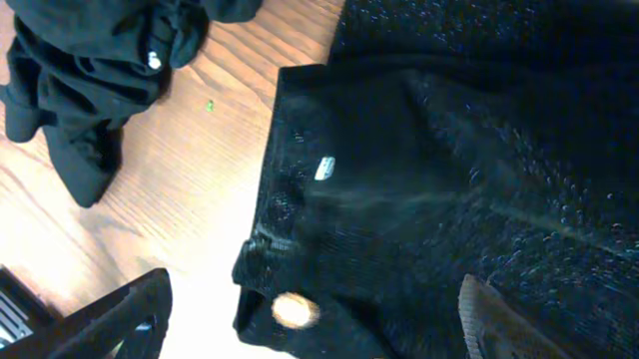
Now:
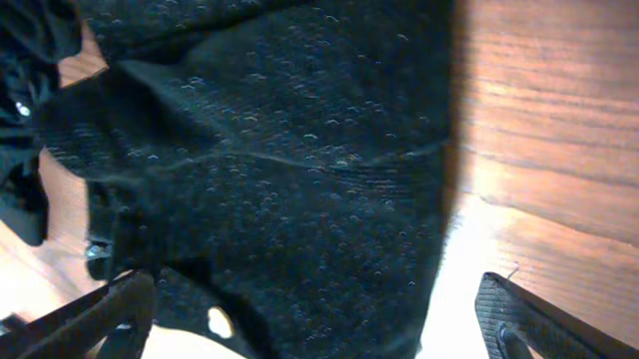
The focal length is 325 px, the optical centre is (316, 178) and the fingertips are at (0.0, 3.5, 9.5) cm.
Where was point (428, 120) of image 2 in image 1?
out of view
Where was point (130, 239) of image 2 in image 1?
[306, 260]
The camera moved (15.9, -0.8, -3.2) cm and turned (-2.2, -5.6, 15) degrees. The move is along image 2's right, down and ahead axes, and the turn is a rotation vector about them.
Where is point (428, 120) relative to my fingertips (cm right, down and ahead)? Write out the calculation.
Same point in image 1: out of view, so can't triangulate
Depth by eye ~ 17.0 cm
Right of the camera = (x - centre x) * depth / focal length = (428 - 316) * 17.0 / 325 = 5.9 cm
Down from the camera = (y - centre y) * depth / focal length = (120 - 178) * 17.0 / 325 = -3.0 cm
From the fingertips = (right, down, depth) - fingertips = (5.9, -3.0, 17.0) - (0.0, 3.5, 9.5) = (5.9, -6.5, 7.5) cm
Would the fingertips close on that exact spot? no
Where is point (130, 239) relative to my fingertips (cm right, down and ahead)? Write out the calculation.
Same point in image 1: (306, 260)
Lens distortion: small
With the camera's turn undone = (306, 260) rotated by (2.2, 5.6, -15) degrees = (357, 243)
Parallax in x = 357 - 130 = 227 px
Pixels from centre = 357 - 316 = 41 px
Depth = (focal length * move right - pixels from centre * move ahead) / parallax = (325 * 15.9 - 41 * (-3.2)) / 227 = (5167.5 - (-131.2)) / 227 = 5298.7 / 227 = 23.3 cm
Right of the camera ~ -13.5 cm
Down from the camera ~ 4.5 cm
From the fingertips = (right, down, depth) - fingertips = (-13.5, 4.5, 23.3) - (0.0, 3.5, 9.5) = (-13.5, 1.0, 13.8) cm
Would the fingertips close on that exact spot? no
